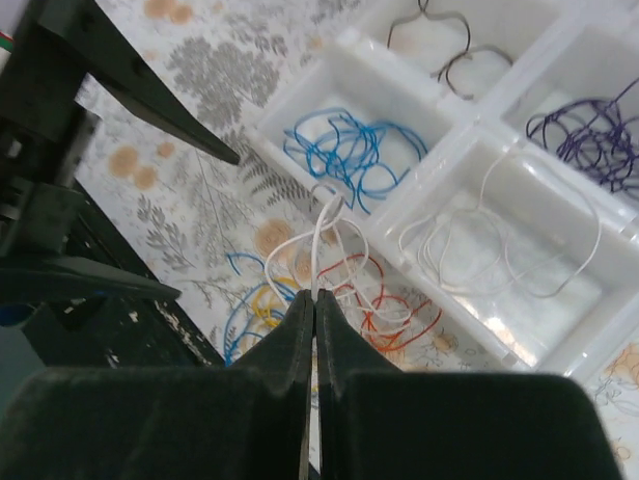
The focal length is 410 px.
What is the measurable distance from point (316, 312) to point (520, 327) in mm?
272

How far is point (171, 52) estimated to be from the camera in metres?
0.498

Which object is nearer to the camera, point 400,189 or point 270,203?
point 400,189

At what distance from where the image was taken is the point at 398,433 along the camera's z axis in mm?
31

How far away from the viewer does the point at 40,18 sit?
161 millimetres

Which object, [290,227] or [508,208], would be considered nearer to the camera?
[508,208]

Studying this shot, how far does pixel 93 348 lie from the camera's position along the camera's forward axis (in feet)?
1.379

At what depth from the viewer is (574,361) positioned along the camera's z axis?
0.279 meters

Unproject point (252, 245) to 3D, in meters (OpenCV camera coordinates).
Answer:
(-0.066, 0.006, 0.406)

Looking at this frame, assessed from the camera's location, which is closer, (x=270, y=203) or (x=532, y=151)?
(x=532, y=151)

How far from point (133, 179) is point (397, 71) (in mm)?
313

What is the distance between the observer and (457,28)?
0.405 m

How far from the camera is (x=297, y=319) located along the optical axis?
0.110 meters

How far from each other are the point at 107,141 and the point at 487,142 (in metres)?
0.423

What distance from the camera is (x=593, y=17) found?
0.302 m

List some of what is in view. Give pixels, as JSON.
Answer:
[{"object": "orange-red cable", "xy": [403, 325]}, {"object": "white cable", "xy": [315, 256]}]

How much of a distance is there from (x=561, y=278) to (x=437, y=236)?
10.5cm

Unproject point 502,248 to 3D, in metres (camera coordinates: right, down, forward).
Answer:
(0.157, 0.008, 0.348)
